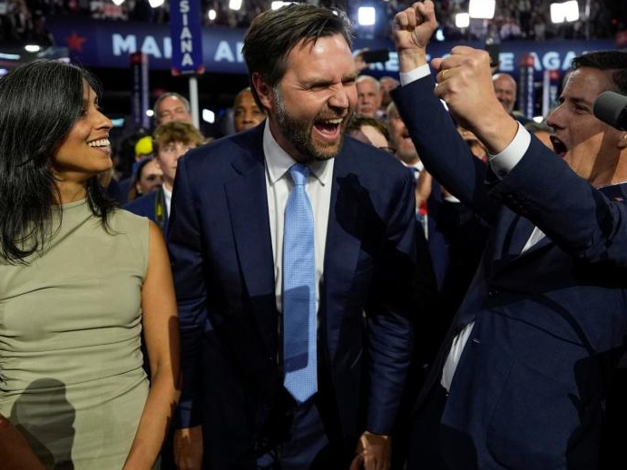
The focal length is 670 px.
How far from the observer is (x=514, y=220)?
5.55 ft

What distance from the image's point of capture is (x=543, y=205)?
126 centimetres

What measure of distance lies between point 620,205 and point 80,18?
51.8ft

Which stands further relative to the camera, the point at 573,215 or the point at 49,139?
the point at 49,139

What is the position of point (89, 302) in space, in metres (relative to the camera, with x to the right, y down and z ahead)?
(-0.53, 0.16, 1.57)

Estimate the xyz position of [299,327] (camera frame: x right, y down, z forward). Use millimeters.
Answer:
(-38, 255, 1839)

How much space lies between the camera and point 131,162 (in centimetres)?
593

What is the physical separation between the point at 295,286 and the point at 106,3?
16515mm

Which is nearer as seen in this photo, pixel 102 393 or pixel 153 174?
pixel 102 393

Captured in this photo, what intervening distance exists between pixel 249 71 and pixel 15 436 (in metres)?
1.14

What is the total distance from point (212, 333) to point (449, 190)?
2.59ft

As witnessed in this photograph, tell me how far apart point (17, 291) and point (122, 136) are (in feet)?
52.7

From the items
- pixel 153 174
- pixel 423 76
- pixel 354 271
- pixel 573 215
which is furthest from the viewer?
pixel 153 174

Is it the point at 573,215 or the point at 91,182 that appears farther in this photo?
the point at 91,182

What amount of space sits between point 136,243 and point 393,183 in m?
0.74

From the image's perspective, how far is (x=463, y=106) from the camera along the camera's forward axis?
4.17 ft

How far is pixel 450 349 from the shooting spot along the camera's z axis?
1760mm

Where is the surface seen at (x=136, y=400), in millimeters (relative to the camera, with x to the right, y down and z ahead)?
(-449, 420, 1671)

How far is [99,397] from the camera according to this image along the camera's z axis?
1.59 meters

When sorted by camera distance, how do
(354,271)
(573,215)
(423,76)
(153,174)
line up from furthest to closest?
(153,174)
(354,271)
(423,76)
(573,215)

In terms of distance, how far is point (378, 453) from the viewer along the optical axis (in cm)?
193

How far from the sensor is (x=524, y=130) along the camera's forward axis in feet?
4.32

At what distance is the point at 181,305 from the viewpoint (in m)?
1.88
